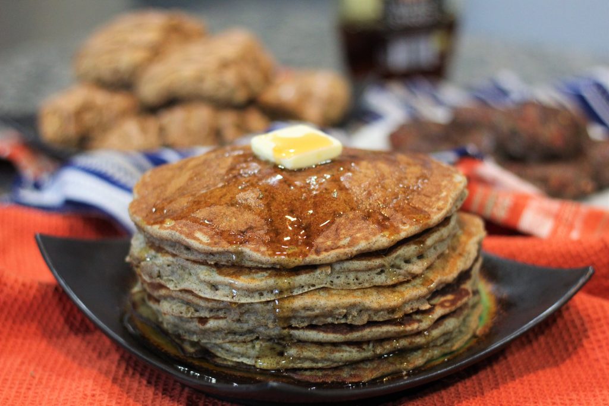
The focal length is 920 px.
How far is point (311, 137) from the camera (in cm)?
32.0
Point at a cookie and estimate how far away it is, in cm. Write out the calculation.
Location: (209, 72)
Edges: (135, 87), (272, 59)
Size in the image = √((272 - 135)² + (87 - 59)²) = 140 px
Actual size ≈ 8.3 cm
Depth = focal length × actual size / size in the image = 920 × 8.3 / 140 = 54.5 cm
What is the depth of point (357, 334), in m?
0.29
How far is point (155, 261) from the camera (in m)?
0.30
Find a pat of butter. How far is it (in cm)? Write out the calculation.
Location: (296, 147)
Edges: (251, 146), (341, 147)
Size in the image = √((341 - 251)² + (147 - 146)²) = 90 px
Actual size ≈ 3.1 cm
Depth = focal length × actual size / size in the image = 920 × 3.1 / 90 = 31.7 cm
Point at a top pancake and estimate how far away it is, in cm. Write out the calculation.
Location: (292, 207)
Edges: (131, 214), (462, 197)
Size in the image = √((462 - 131)² + (214 - 197)²) = 331 px
Actual size ≈ 10.8 cm
Depth = focal length × actual size / size in the image = 920 × 10.8 / 331 = 30.0 cm
